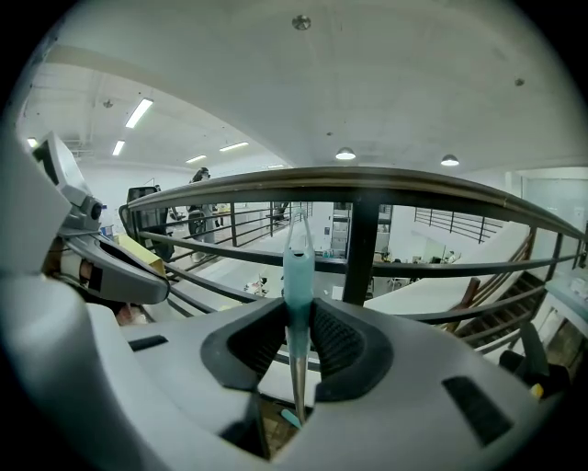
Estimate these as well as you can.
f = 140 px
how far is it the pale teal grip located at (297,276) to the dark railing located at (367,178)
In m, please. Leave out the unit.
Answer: 0.26
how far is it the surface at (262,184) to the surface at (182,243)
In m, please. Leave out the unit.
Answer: 0.48
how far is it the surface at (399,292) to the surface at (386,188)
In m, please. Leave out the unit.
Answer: 2.31
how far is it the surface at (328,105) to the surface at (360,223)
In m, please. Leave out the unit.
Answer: 3.69
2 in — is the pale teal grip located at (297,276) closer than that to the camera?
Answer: No.
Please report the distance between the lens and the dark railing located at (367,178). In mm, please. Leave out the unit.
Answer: 260
